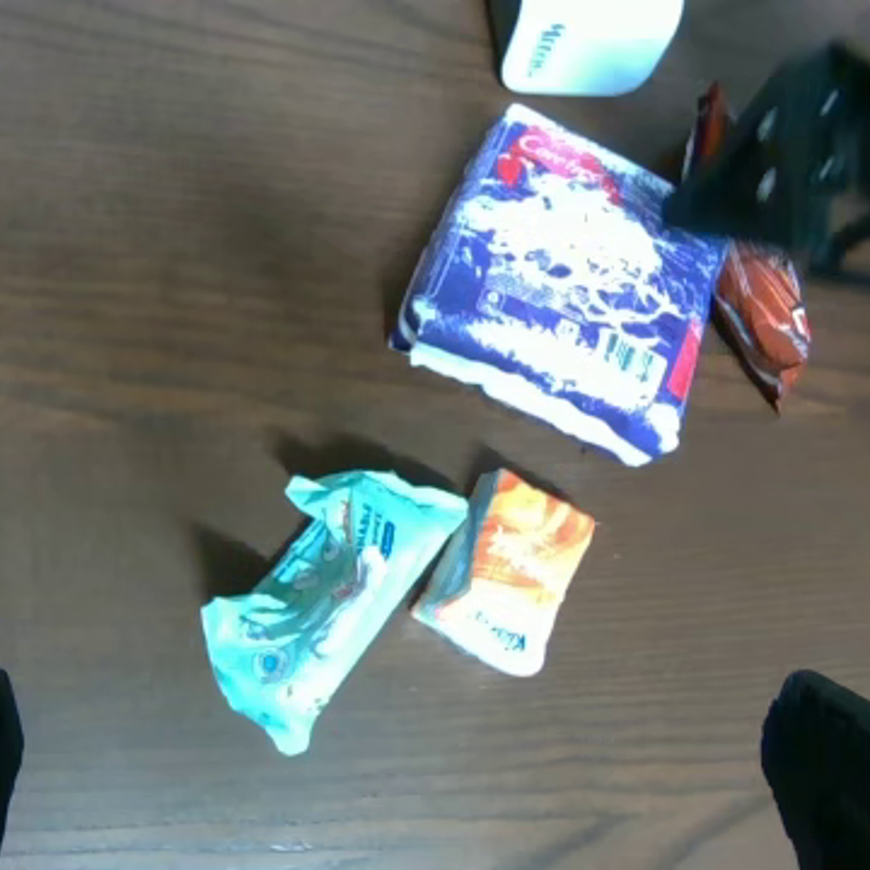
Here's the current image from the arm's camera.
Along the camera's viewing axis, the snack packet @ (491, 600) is 32 centimeters out.
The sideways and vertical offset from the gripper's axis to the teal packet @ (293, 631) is 4 centimeters left and 12 centimeters down.
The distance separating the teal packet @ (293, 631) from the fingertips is 21 centimeters.
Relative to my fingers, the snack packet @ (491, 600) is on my right.
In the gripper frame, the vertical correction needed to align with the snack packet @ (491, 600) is 13 centimeters down.
